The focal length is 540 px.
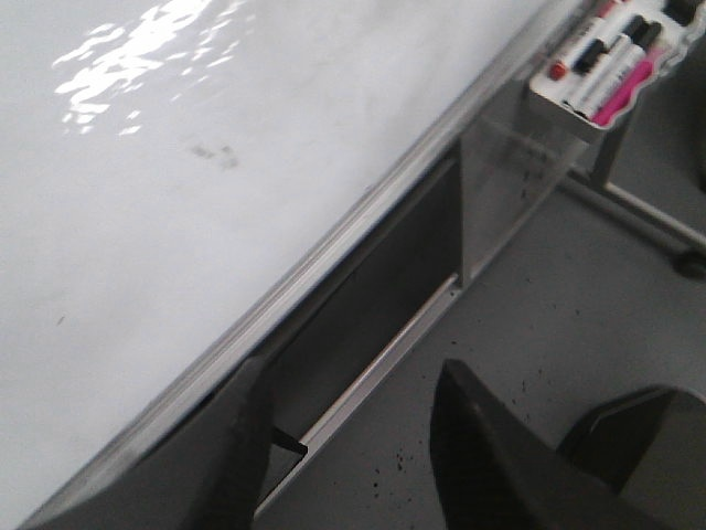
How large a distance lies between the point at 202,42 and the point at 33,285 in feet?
0.459

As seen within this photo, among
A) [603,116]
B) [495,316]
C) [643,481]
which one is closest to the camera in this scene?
[603,116]

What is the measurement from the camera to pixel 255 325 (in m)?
0.313

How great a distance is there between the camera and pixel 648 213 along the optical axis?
1.164m

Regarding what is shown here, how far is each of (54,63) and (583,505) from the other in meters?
0.260

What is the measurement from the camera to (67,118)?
24.7 centimetres

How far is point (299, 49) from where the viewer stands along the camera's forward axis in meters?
0.293

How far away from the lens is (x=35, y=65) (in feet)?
0.779

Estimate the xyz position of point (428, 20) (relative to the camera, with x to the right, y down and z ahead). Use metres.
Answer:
(0.045, -0.133, 0.328)

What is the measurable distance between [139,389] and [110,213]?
0.095m

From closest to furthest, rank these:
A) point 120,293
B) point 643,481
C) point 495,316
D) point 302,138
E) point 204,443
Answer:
point 204,443 → point 120,293 → point 302,138 → point 643,481 → point 495,316

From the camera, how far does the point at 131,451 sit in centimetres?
29.1

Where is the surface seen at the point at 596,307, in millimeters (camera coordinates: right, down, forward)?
(505, 134, 1139)

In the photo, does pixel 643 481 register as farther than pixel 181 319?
Yes

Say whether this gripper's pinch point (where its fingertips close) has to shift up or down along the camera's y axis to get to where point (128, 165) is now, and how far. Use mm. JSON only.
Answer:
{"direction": "up", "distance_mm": 70}

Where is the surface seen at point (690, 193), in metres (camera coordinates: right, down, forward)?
(0.739, -0.108, 1.206)

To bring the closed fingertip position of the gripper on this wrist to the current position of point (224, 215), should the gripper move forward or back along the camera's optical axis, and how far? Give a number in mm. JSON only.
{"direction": "forward", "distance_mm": 176}

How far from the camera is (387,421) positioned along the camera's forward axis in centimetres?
109.3

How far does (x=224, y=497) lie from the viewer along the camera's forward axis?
0.242 ft

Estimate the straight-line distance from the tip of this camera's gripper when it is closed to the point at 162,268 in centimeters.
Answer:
19.3

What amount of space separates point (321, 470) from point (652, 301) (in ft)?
2.466

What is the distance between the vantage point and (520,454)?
7.9cm

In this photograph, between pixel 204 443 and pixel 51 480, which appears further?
pixel 51 480

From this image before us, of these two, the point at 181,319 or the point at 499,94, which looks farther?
the point at 499,94

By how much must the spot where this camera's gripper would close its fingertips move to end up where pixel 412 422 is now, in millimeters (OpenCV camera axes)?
(117, 323, 968)

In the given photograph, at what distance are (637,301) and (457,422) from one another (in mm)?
1185

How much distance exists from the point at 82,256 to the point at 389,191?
17.3 cm
